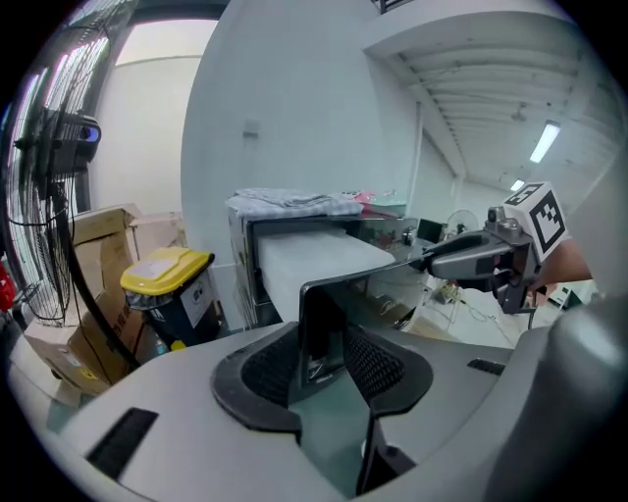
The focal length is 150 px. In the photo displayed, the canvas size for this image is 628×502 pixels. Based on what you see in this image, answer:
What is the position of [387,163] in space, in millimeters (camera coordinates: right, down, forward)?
(732, -941, 1355)

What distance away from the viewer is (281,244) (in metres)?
0.158

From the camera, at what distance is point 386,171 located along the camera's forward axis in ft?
4.547

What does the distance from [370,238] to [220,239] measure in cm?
85.6

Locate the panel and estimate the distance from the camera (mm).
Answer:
(324, 310), 95 mm

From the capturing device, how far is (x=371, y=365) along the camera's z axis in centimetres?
6.6

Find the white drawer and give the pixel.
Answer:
(314, 260)

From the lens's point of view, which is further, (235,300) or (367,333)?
(235,300)

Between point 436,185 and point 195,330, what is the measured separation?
415.5cm

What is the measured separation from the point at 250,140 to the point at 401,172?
66.76 inches

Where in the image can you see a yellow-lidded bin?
(168, 271)

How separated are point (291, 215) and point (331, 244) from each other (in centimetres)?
6.7

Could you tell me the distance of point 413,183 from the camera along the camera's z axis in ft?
5.721

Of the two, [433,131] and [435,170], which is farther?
[435,170]

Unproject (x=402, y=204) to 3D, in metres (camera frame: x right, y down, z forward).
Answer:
(0.224, -0.125, 0.351)

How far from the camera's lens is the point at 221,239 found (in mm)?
805

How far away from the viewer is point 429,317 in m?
1.510

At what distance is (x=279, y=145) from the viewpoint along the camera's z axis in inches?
30.82

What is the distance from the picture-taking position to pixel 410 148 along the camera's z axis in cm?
151.7

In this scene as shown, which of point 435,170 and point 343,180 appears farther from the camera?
point 435,170
